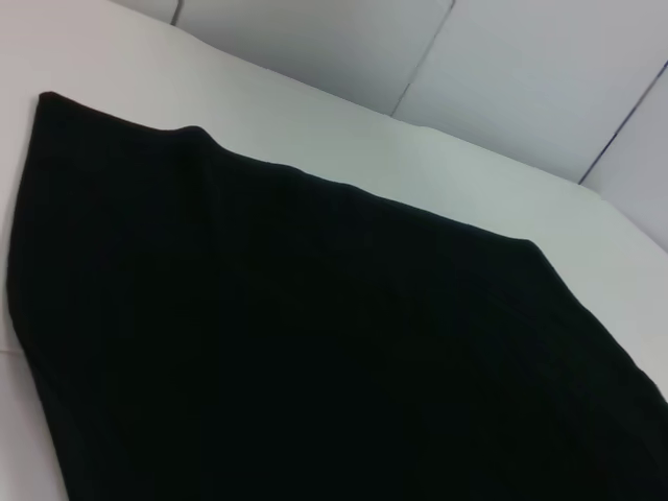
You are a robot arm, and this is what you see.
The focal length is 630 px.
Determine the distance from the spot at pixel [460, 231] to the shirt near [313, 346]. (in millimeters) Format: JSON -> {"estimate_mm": 305}
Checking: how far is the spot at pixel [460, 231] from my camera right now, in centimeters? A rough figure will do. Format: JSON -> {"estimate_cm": 64}
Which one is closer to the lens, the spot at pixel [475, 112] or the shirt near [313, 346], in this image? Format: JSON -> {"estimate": "shirt near [313, 346]"}
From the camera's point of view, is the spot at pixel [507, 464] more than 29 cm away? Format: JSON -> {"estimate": true}
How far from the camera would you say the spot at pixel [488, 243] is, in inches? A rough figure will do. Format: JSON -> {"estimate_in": 25}
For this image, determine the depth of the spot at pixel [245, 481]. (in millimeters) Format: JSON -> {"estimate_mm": 281}
